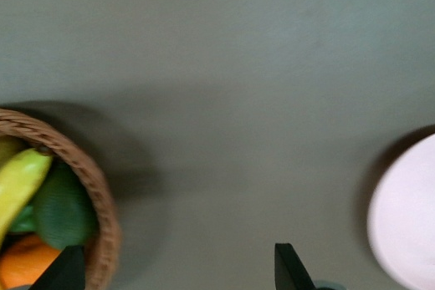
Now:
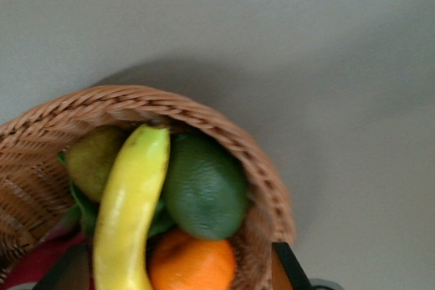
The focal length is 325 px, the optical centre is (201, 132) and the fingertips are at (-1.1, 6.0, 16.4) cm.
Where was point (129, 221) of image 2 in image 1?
out of view
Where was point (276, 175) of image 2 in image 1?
[114, 217]
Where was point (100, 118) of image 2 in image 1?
[10, 131]
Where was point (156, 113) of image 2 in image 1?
[45, 144]
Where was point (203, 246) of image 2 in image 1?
[47, 251]
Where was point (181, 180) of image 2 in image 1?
[47, 196]
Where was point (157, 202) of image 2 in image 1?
[24, 207]
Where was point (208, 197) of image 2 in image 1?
[61, 215]
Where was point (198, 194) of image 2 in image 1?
[54, 211]
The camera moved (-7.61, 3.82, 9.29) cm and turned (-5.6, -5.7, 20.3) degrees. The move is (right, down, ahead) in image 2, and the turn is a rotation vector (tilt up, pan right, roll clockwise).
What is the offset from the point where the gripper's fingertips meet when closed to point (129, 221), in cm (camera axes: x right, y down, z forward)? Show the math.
Match in image 1: out of view, so can't triangulate
Depth by eye ≈ 22.1 cm
Right of the camera = (x - centre x) × depth / focal length = (129 - 201) × 22.1 / 325 = -4.9 cm
Down from the camera = (y - centre y) × depth / focal length = (221 - 132) × 22.1 / 325 = 6.1 cm
Offset = (right, down, depth) - fingertips = (-4.9, 6.1, 22.1) - (-1.1, 6.0, 16.4) = (-3.8, 0.1, 5.7) cm
Between the fingers? no
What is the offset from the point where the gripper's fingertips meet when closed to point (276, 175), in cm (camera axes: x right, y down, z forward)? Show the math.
Match in image 1: (114, 217)
Lens distortion: small
Corrected for the turn = (114, 217) rotated by (5.6, 5.7, -20.3) degrees = (177, 201)
Parallax in x = 177 - 276 = -99 px
Pixels from centre = 177 - 201 = -24 px
Depth = (focal length × move right - pixels from centre × move ahead) / parallax = (325 × (-7.61) - (-24) × 9.29) / (-99) = (-2473.25 - (-222.96)) / (-99) = -2250.29 / (-99) = 22.7 cm
Right of the camera = (x - centre x) × depth / focal length = (276 - 201) × 22.7 / 325 = 5.2 cm
Down from the camera = (y - centre y) × depth / focal length = (175 - 132) × 22.7 / 325 = 3.0 cm
Offset = (right, down, depth) - fingertips = (5.2, 3.0, 22.7) - (-1.1, 6.0, 16.4) = (6.3, -3.0, 6.3) cm
Between the fingers? no
